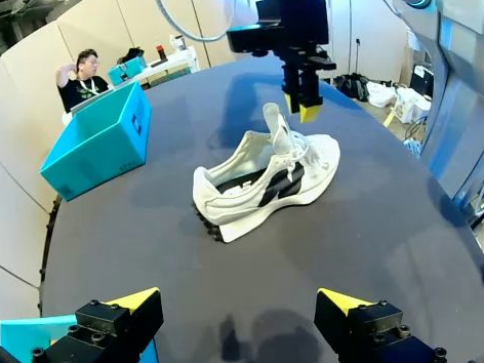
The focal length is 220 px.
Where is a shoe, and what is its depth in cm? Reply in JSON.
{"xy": [267, 179], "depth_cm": 30.1}
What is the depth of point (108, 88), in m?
1.473
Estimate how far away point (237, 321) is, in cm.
27.7
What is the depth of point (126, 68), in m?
1.359
